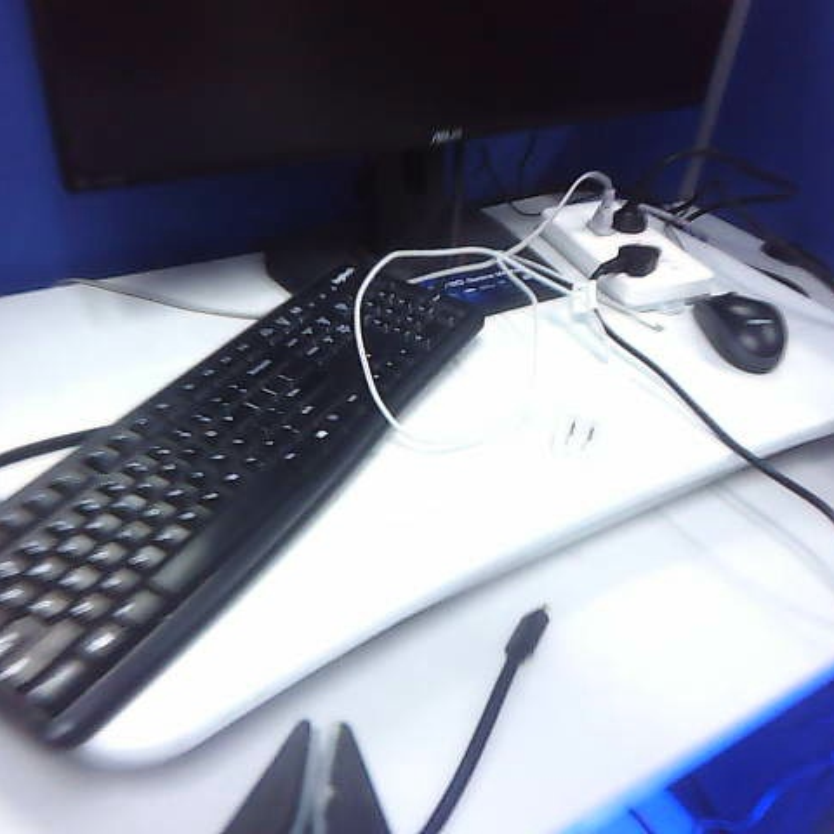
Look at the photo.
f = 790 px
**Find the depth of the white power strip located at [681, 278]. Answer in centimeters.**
Roughly 72.0 cm.

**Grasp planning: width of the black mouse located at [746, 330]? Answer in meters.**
0.079 m or so.

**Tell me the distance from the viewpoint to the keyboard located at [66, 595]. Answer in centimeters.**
Around 41.7 cm.

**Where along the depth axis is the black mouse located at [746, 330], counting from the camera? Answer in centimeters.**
Estimated at 65.5 cm.

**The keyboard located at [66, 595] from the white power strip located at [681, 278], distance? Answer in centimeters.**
That's roughly 57.1 cm.

